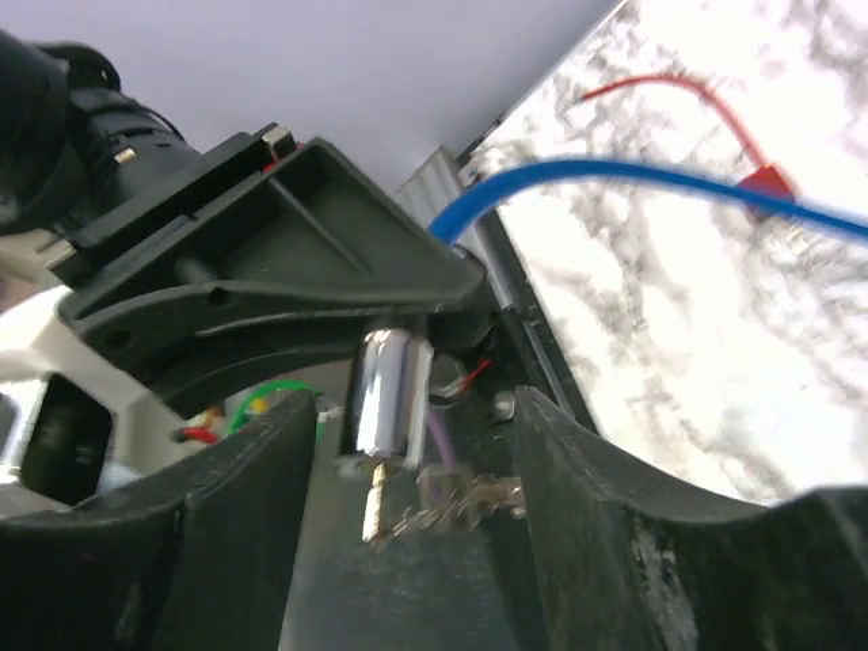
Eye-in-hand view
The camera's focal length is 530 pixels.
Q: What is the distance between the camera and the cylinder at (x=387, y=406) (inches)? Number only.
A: 6
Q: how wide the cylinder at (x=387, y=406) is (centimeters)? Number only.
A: 2
